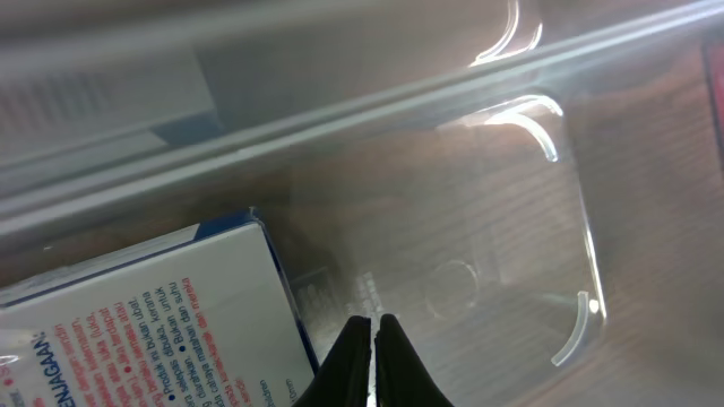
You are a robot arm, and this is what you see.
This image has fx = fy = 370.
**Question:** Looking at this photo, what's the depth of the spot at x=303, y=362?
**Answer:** 8.0 cm

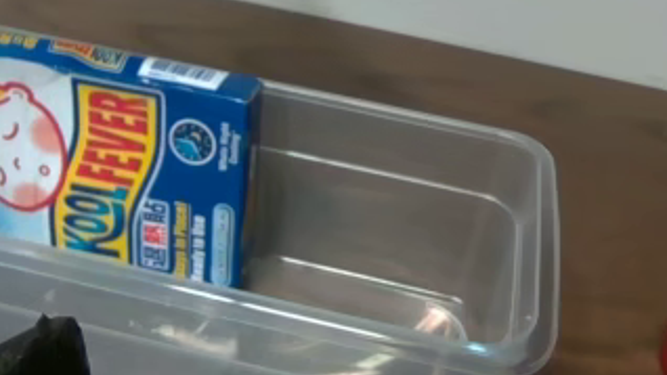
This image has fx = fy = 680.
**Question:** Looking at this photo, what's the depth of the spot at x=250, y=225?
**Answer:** 33.0 cm

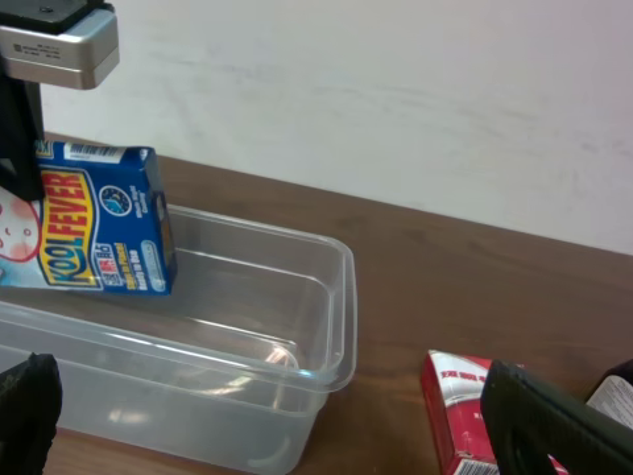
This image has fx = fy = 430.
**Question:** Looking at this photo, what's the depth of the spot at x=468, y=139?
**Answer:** 56.5 cm

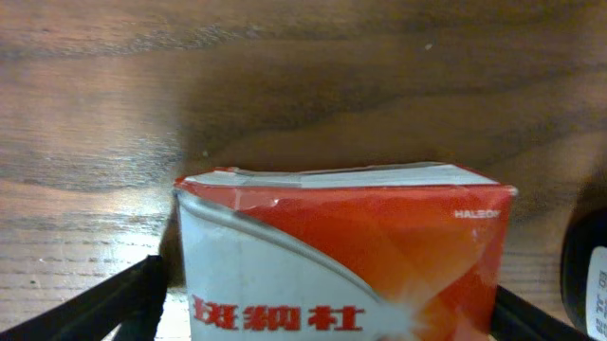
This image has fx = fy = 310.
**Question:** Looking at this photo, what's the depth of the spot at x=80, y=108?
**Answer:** 8.8 cm

